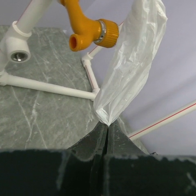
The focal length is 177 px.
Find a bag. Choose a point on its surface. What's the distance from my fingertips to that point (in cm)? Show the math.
Where the fingertips would meet: at (110, 119), depth ≈ 14.9 cm
Bag: at (130, 61), depth ≈ 12.6 cm
Forward = object depth - fingertip depth = 12.6 - 14.9 = -2.3 cm
Right of the fingertips ≈ 1.5 cm
Down from the fingertips ≈ -4.4 cm
Distance = sqrt(forward^2 + right^2 + down^2) = sqrt((-2.3)^2 + 1.5^2 + (-4.4)^2) = 5.2 cm
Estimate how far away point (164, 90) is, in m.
0.737
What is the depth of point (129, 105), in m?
0.817
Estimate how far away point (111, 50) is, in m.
0.758
